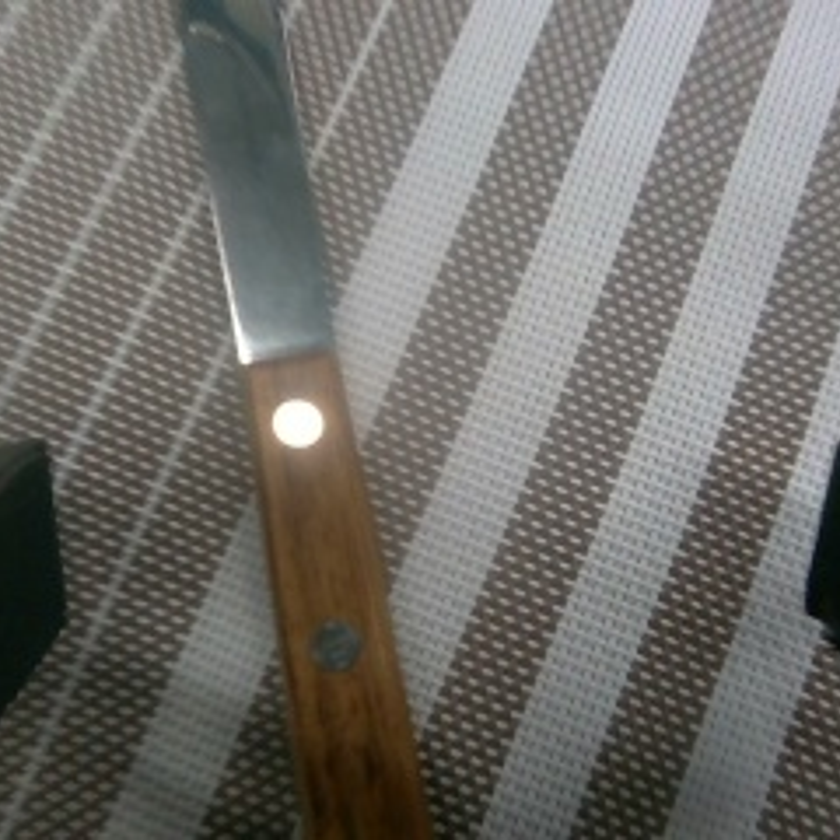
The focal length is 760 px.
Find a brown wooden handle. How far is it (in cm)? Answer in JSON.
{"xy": [344, 687], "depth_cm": 8.0}
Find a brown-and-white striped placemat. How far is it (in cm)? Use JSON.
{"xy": [715, 218], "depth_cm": 11.1}
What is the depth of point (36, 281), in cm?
10.8
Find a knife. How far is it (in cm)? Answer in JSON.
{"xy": [355, 761], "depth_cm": 7.9}
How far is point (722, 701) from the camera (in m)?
0.101
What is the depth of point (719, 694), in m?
0.102
